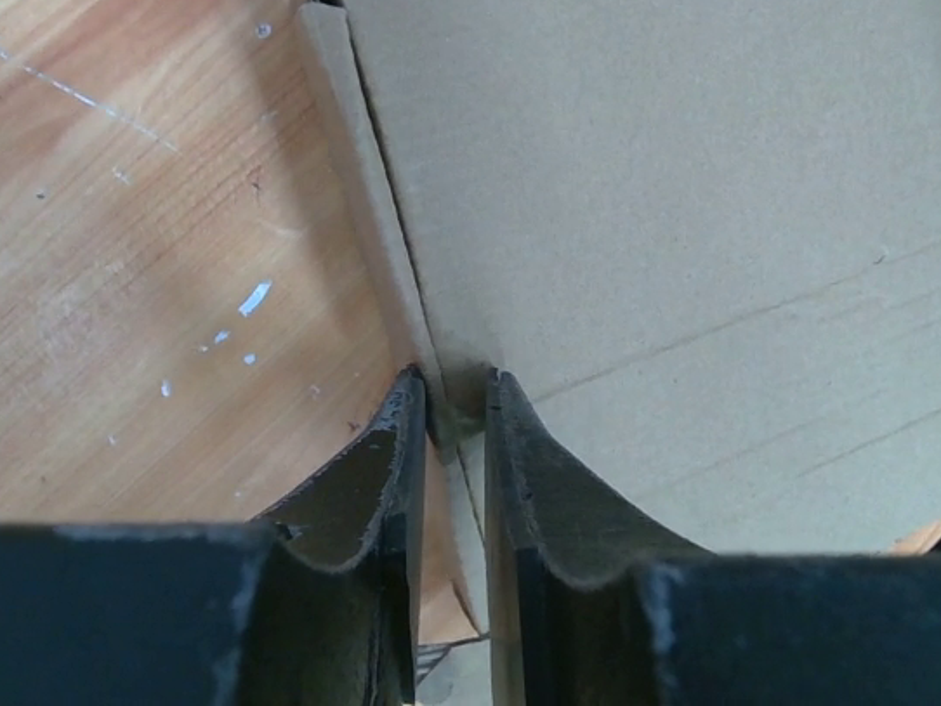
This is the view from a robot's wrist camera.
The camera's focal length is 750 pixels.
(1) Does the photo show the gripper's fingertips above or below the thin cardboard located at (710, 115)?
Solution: below
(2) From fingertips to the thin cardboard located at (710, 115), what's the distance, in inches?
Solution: 3.1
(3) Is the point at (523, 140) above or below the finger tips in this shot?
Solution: above
